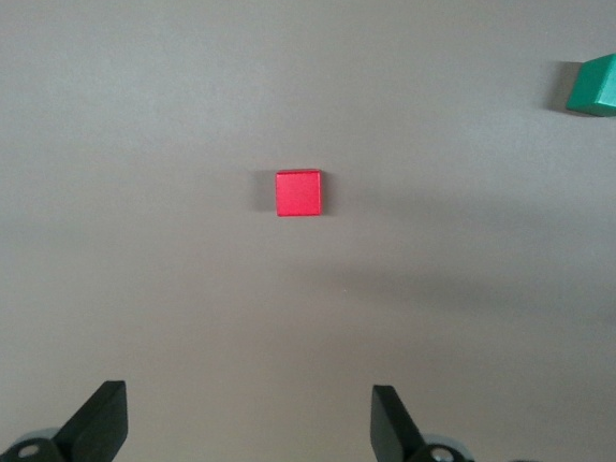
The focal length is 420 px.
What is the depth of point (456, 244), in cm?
51.8
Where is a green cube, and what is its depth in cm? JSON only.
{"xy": [592, 97], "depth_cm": 43.0}
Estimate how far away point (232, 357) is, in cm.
57.7
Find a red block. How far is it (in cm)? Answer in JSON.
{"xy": [297, 186], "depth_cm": 46.5}
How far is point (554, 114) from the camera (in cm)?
47.4
